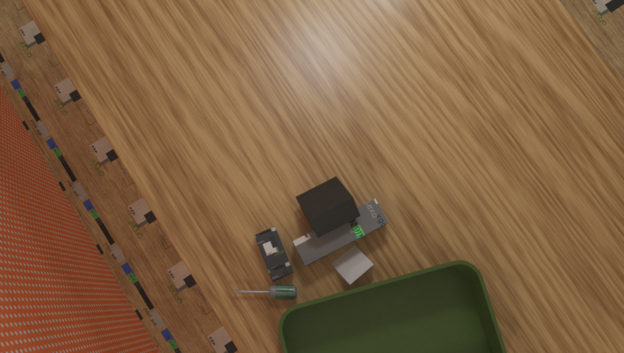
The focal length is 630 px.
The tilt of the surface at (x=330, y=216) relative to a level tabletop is 40 degrees.
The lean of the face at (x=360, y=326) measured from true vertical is 90 degrees.
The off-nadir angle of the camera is 11 degrees.
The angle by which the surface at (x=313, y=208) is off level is 50 degrees.
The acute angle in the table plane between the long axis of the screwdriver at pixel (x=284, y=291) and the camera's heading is 87 degrees.
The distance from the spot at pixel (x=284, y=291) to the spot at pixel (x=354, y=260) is 4.5 inches.
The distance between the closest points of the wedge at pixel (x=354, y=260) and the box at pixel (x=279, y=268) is 2.3 inches.
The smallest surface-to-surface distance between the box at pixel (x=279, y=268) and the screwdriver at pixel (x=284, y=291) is 0.2 inches.
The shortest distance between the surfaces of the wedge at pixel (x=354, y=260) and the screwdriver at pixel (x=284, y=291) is 2.5 inches.
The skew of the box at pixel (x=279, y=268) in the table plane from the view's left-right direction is 67 degrees.
